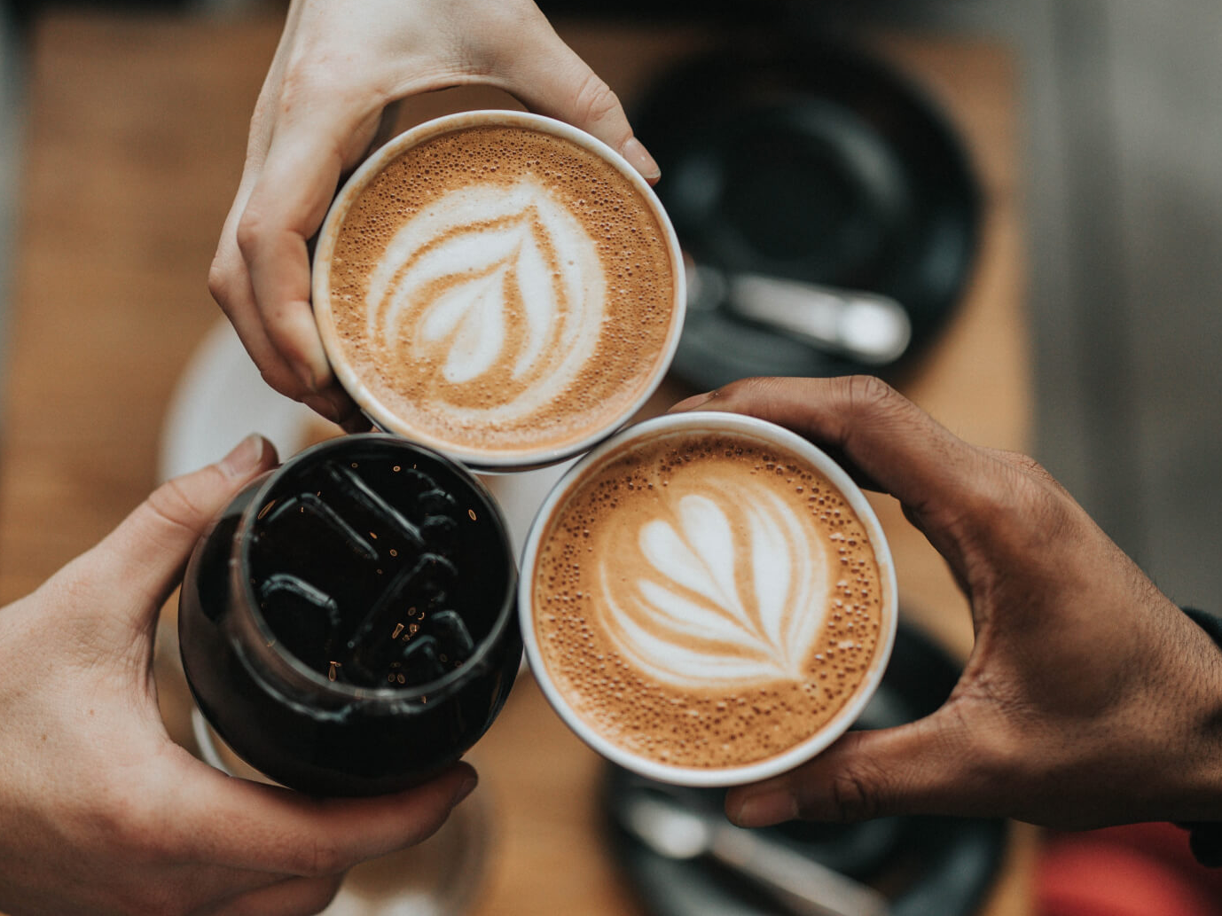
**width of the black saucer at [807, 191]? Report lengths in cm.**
Measured across, the black saucer at [807, 191] comes to 13.9 cm.

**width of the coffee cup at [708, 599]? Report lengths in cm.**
Measured across, the coffee cup at [708, 599] comes to 9.5 cm.

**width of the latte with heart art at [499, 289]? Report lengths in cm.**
Measured across, the latte with heart art at [499, 289] comes to 9.2 cm.

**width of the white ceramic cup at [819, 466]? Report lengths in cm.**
Measured across, the white ceramic cup at [819, 466] comes to 9.4 cm.

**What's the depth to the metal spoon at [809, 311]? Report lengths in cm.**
In this image, the depth of the metal spoon at [809, 311] is roughly 50.4 cm.

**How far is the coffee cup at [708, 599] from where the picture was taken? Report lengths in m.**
The estimated depth of the coffee cup at [708, 599] from the camera is 0.352 m.

